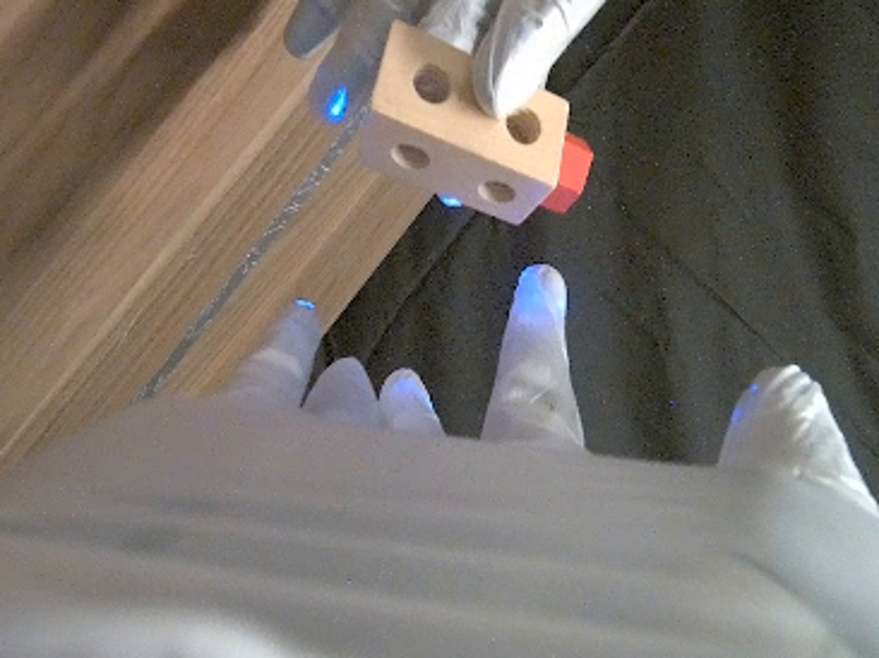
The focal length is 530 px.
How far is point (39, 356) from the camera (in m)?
0.285
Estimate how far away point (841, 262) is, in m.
0.692
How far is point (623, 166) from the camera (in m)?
0.694
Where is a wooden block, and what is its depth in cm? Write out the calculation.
Position in the image: (481, 159)
Edge pixels: (375, 91), (559, 162)
Span in pixels = √((559 - 375)² + (162 - 91)²) = 197 px
Actual span ≈ 6.2 cm
Depth = focal length · actual span / span in pixels = 530 · 6.2 / 197 = 16.7 cm
